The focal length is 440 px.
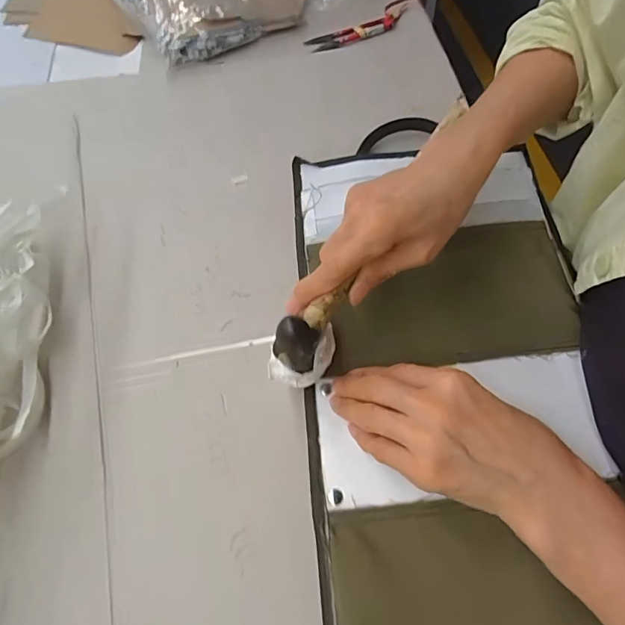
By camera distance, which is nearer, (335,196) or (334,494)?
(334,494)

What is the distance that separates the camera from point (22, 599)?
0.287 m

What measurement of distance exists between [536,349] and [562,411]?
0.155 ft

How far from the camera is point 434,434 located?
24.1cm

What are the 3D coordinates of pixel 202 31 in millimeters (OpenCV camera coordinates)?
(-129, -333, 514)

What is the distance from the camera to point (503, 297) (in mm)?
353

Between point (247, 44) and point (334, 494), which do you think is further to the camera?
point (247, 44)

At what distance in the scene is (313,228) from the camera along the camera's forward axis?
0.392 meters

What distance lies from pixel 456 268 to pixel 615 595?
0.240 m

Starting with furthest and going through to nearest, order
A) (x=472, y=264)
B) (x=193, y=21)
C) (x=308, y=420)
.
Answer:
(x=193, y=21) → (x=472, y=264) → (x=308, y=420)

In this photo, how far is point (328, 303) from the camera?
0.966 feet

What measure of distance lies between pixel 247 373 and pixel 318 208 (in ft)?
0.536

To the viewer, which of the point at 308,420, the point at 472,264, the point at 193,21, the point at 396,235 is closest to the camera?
the point at 396,235

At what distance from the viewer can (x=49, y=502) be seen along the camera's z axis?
0.315 metres

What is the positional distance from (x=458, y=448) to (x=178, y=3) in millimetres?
590

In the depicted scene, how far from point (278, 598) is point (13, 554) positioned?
170 mm

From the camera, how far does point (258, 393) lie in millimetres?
331

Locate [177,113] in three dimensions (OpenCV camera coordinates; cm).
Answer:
(-15.7, -23.4, 51.5)

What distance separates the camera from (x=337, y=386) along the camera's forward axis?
31.8 cm

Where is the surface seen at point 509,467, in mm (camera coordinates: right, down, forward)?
(107, 83, 233)

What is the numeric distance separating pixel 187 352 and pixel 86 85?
14.42 inches

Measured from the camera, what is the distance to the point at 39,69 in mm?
579

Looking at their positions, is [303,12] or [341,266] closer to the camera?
[341,266]
